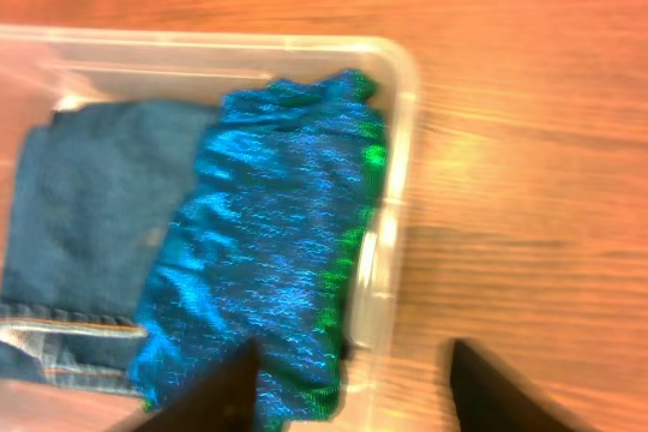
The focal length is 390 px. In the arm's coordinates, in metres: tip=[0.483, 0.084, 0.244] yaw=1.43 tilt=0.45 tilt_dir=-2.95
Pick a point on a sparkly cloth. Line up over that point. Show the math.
Sparkly cloth: at (251, 274)
Where the gripper would land: (387, 277)
Error right in the picture ≈ -0.087 m
Error up in the picture ≈ -0.004 m
Picture right, in the arm's axes = (cos(yaw), sin(yaw)) = (cos(1.43), sin(1.43)) = (0.140, 0.990)
Picture up, in the arm's axes = (-sin(yaw), cos(yaw)) = (-0.990, 0.140)
Move = error right × picture right + error up × picture up = -0.087 × (0.140, 0.990) + (-0.004) × (-0.990, 0.140) = (-0.008, -0.087) m
New position = tip + move = (0.483, 0.084) + (-0.008, -0.087) = (0.475, -0.003) m
Distance to move = √((-0.008)² + (-0.087)²) = 0.087 m
Lined up before the move (within 0.02 m)? 0.087 ≥ 0.02, so no
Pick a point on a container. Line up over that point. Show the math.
Container: at (46, 70)
Where the gripper would land: (387, 277)
Error right in the picture ≈ -0.287 m
Error up in the picture ≈ 0.150 m
Picture right, in the arm's axes = (cos(yaw), sin(yaw)) = (cos(1.43), sin(1.43)) = (0.140, 0.990)
Picture up, in the arm's axes = (-sin(yaw), cos(yaw)) = (-0.990, 0.140)
Move = error right × picture right + error up × picture up = -0.287 × (0.140, 0.990) + 0.150 × (-0.990, 0.140) = (-0.189, -0.263) m
New position = tip + move = (0.483, 0.084) + (-0.189, -0.263) = (0.294, -0.179) m
Distance to move = √((-0.189)² + (-0.263)²) = 0.324 m
Lined up before the move (within 0.02 m)? 0.324 ≥ 0.02, so no
